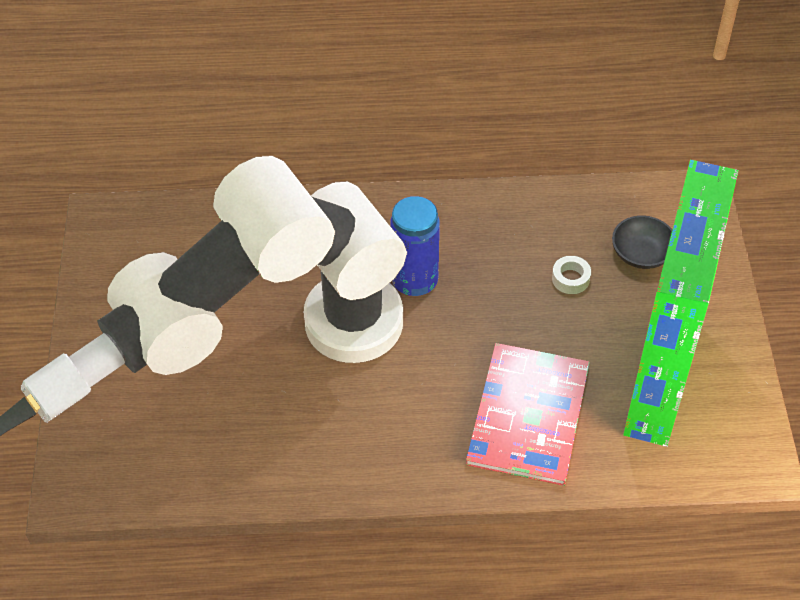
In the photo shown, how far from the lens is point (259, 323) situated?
6.101 feet

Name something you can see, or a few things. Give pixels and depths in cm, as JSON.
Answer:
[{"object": "bowl", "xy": [642, 241], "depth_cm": 193.3}, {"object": "book", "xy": [528, 414], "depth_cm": 175.7}]

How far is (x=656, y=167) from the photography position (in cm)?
292.0

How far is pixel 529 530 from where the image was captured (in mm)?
2417

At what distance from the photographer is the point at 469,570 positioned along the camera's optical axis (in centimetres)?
237.3

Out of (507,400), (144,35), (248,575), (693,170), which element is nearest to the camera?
(693,170)

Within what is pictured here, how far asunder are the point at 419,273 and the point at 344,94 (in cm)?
129.5

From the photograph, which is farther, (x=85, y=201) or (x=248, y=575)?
(x=248, y=575)

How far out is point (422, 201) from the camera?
1798 millimetres

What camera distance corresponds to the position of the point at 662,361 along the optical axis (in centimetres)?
160.3

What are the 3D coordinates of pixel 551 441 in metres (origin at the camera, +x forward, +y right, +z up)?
(1.733, 0.189, -0.177)

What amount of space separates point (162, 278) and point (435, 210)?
1.222 ft

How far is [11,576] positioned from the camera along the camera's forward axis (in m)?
2.373

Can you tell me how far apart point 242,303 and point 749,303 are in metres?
0.686

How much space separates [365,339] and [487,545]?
0.735m

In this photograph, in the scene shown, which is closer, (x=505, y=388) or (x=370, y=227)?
(x=370, y=227)

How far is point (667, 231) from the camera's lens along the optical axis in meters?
1.921

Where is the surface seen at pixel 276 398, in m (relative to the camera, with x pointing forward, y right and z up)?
(1.788, -0.159, -0.127)
